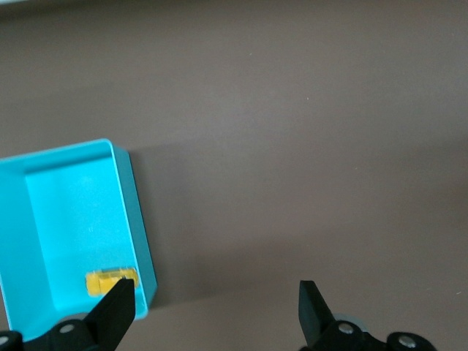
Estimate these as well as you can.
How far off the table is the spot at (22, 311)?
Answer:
It's 9.3 cm up.
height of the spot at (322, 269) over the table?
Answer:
It's 0.0 cm up.
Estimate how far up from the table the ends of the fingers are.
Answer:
I'd estimate 42.0 cm.
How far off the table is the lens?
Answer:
It's 58.3 cm up.
